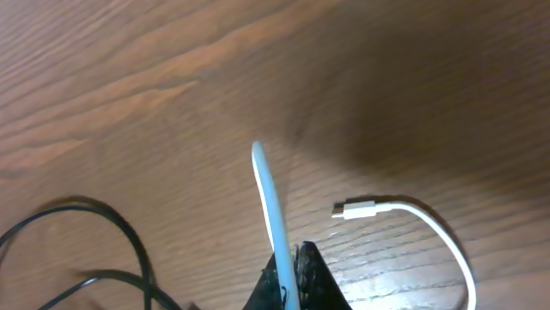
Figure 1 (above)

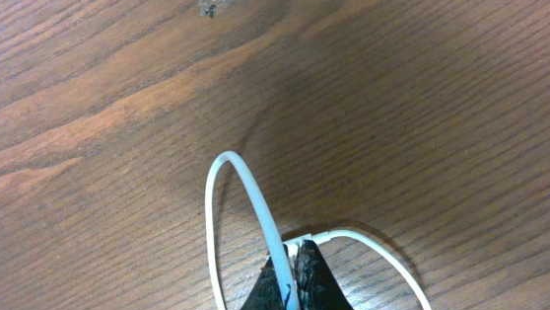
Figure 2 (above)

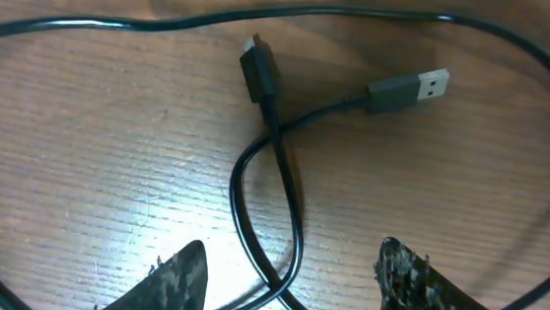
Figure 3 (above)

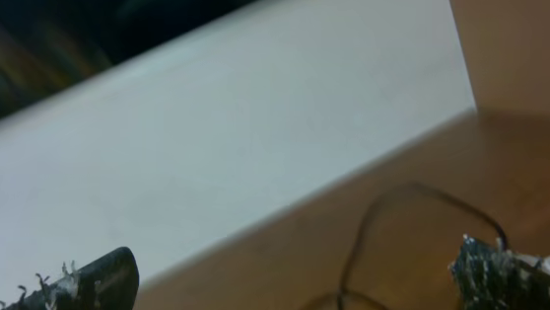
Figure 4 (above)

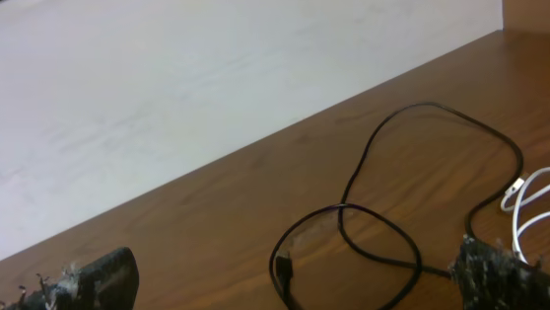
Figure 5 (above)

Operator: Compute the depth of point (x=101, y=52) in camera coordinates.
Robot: 20.2 inches.
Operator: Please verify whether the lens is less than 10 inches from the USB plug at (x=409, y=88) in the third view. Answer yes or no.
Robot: Yes.
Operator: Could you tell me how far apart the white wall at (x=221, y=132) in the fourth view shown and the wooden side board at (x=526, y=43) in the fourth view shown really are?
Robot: 21.0 inches.
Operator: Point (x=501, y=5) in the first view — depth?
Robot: 6.1 inches.
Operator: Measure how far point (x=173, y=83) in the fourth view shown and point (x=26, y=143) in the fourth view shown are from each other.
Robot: 10.2 inches.
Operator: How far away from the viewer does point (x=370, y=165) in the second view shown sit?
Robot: 6.1 inches.
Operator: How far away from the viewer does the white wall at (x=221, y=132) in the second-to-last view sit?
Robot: 23.1 inches.
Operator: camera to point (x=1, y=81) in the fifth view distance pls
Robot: 20.0 inches.
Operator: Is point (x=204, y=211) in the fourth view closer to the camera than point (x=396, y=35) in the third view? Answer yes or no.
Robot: No.
